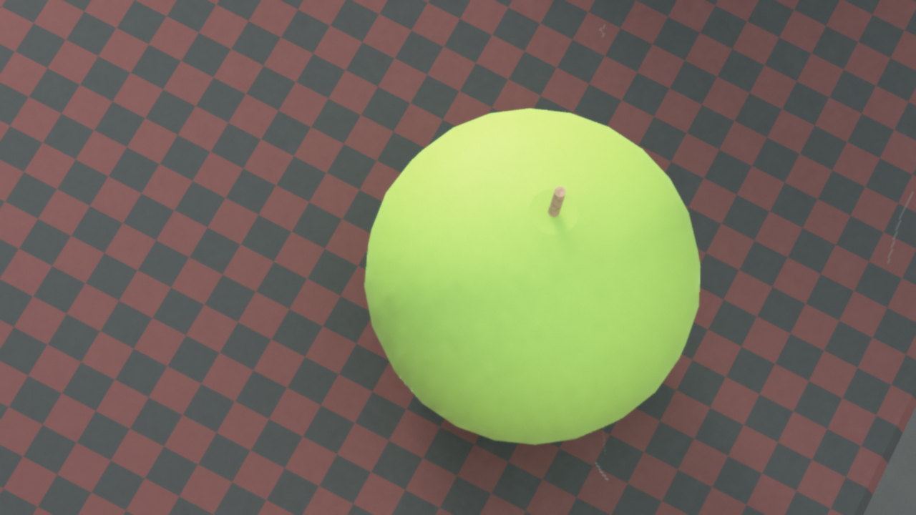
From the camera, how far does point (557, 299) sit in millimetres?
695

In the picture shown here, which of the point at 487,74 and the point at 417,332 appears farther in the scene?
the point at 487,74

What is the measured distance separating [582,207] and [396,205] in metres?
0.04

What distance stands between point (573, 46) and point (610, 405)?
0.375 ft

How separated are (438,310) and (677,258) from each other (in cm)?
5.3

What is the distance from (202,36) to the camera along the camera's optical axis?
782mm

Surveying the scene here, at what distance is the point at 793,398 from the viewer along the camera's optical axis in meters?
0.76

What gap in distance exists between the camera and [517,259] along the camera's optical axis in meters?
0.69

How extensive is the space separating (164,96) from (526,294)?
12.3 centimetres

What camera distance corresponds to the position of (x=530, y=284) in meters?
0.69

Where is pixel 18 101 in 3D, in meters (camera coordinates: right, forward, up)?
(-0.101, 0.770, 0.036)

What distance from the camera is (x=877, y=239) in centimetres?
78.0

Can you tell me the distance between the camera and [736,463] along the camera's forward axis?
0.75 meters

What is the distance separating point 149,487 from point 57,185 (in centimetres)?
7.6

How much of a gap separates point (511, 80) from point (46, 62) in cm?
10.8

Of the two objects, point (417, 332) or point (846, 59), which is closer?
point (417, 332)

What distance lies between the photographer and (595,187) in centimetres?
70.3

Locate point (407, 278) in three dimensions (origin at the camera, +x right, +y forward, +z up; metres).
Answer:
(-0.011, 0.705, -0.004)

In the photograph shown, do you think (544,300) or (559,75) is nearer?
(544,300)

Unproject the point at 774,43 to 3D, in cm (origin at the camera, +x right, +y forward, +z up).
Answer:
(7.6, 79.8, 5.1)

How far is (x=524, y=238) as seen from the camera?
0.70 m
